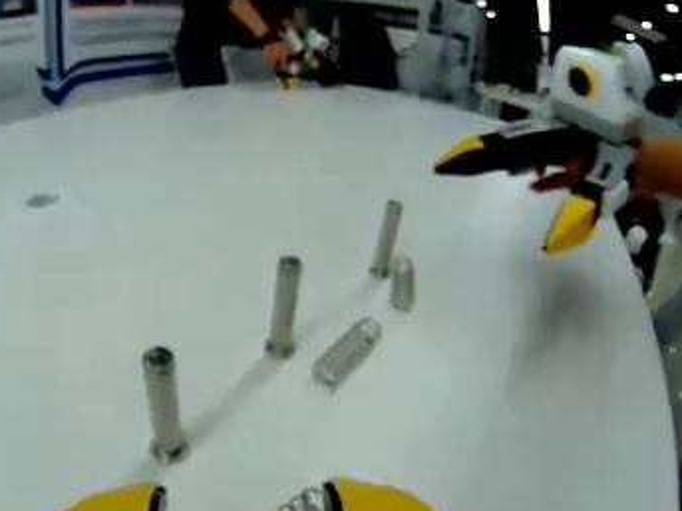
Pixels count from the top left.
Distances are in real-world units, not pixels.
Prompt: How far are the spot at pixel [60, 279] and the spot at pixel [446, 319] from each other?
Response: 0.275m

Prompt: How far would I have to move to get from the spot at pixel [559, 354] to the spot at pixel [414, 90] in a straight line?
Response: 2.313m

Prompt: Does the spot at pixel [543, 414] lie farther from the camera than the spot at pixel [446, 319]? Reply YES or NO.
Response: NO

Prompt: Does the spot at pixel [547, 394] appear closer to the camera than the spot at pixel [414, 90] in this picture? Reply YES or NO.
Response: YES

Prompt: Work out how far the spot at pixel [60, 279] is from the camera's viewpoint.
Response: 0.250m

